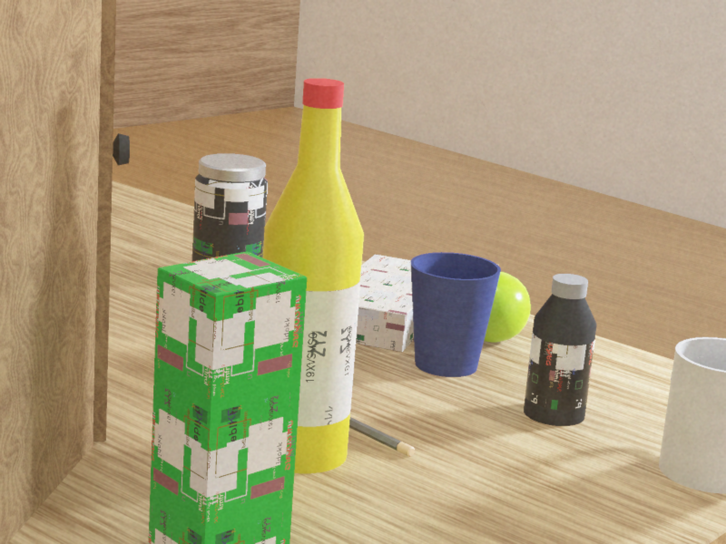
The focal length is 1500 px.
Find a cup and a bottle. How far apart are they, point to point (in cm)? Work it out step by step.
Cup: at (451, 310), depth ≈ 135.5 cm
Bottle: at (331, 265), depth ≈ 111.7 cm
Offset in the image plane ≈ 11.1 cm
Depth offset = 135.5 - 111.7 = 23.8 cm
Distance = √(offset in the image plane² + depth offset²) = √(11.1² + 23.8²) = 26.3 cm
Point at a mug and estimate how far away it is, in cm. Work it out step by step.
Position in the image: (696, 416)
Edges: (692, 338), (692, 488)
Size in pixels = 488 - 338 = 150 px
Physical size ≈ 12.2 cm
Depth = focal length × physical size / size in pixels = 1500 × 12.2 / 150 = 122.0 cm
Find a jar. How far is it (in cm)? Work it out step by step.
Position in the image: (229, 206)
Edges: (194, 206), (265, 209)
Size in pixels = √((265 - 194)² + (209 - 206)²) = 71 px
Physical size ≈ 7.3 cm
Depth = focal length × physical size / size in pixels = 1500 × 7.3 / 71 = 154.2 cm
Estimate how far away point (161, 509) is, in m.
1.008
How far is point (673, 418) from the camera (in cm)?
119.7
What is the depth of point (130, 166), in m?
4.466
